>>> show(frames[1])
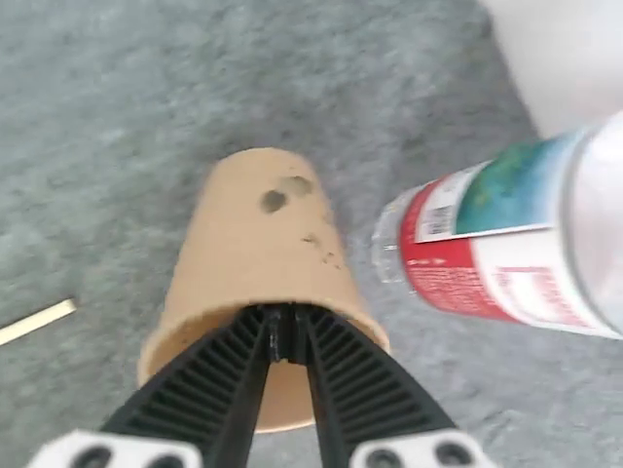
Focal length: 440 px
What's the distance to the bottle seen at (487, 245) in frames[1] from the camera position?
About 0.136 metres.
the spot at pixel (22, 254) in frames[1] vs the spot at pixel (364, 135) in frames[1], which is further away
The spot at pixel (364, 135) in frames[1].
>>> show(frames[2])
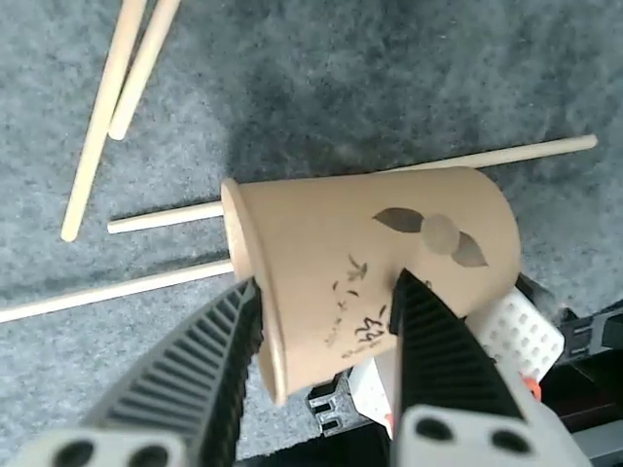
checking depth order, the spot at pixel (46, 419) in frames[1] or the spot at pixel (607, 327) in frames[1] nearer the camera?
The spot at pixel (607, 327) in frames[1].
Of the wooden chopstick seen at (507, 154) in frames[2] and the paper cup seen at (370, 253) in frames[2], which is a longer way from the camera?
The wooden chopstick.
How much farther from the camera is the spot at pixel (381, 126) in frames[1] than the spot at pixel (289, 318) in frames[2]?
0.115 metres.
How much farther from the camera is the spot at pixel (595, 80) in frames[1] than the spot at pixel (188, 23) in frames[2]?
0.089 metres.
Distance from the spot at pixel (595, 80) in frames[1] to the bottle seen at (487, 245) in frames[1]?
About 0.150 metres.
